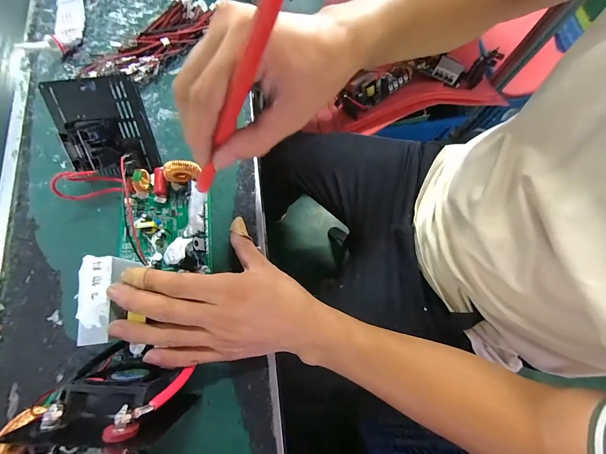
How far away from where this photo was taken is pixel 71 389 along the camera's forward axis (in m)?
0.20

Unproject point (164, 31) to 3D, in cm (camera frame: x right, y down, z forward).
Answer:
(-17.0, -24.0, 33.7)

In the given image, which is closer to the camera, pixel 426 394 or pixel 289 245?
pixel 426 394

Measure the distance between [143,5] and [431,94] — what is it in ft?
2.37

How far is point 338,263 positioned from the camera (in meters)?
0.99

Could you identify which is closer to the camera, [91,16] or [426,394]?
[426,394]

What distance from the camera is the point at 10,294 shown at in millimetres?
278

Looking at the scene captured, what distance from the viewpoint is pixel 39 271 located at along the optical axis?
28.4 cm

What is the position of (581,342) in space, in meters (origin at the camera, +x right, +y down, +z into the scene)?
(0.266, 0.110, 0.262)

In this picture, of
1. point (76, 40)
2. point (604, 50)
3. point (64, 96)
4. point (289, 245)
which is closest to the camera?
point (604, 50)

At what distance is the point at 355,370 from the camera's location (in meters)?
0.25

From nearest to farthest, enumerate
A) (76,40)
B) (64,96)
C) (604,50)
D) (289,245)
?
(604,50) → (64,96) → (76,40) → (289,245)

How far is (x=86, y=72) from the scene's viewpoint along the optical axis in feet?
1.08

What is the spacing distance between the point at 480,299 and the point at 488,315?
0.02m

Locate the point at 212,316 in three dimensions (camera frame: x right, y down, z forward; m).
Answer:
(-0.073, 0.073, 0.222)

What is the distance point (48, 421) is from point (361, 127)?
0.85 meters

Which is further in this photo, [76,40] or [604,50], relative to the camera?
[76,40]

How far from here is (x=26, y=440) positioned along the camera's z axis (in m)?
0.17

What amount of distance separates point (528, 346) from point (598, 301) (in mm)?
138

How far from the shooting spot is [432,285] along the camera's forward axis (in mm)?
372

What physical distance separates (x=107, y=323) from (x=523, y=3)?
46.5cm

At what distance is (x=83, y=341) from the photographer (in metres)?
0.22

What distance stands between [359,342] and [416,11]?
0.27 meters
